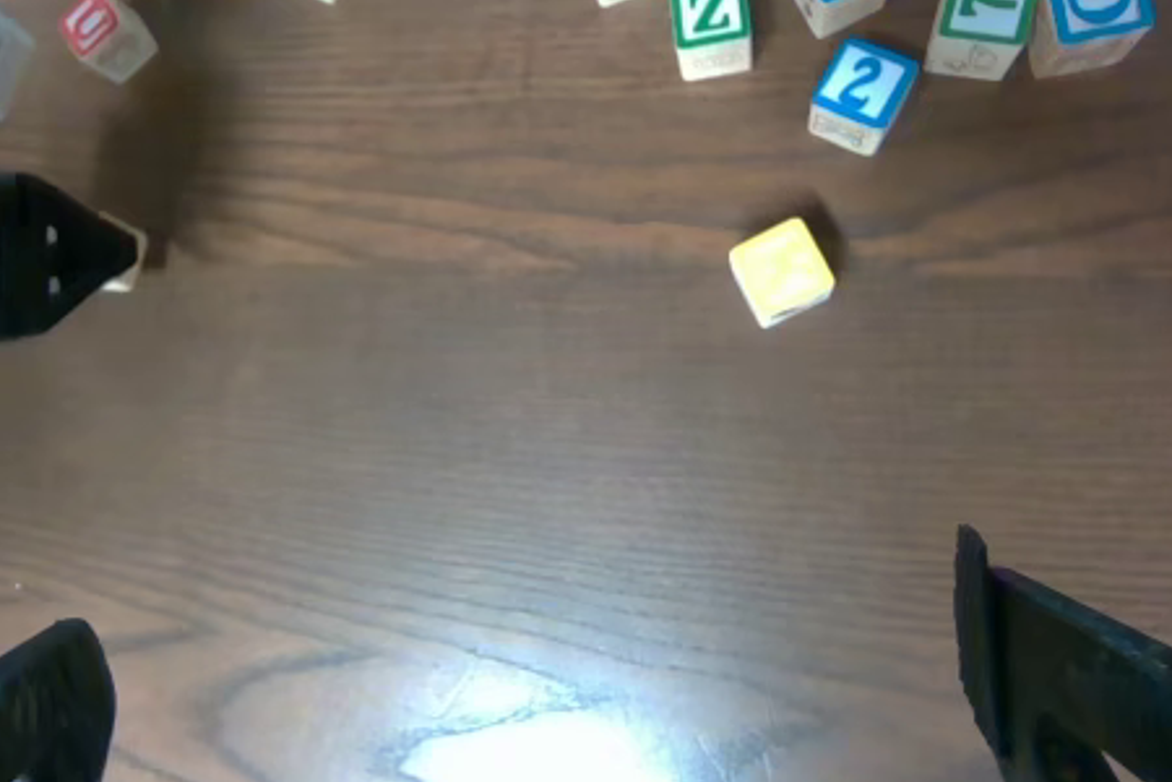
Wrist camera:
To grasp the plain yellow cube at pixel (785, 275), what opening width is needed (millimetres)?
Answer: about 33 millimetres
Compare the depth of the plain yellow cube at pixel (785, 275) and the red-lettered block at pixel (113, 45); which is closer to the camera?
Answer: the plain yellow cube
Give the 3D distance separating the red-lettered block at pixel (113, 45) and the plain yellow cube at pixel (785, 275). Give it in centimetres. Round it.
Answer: about 35 centimetres
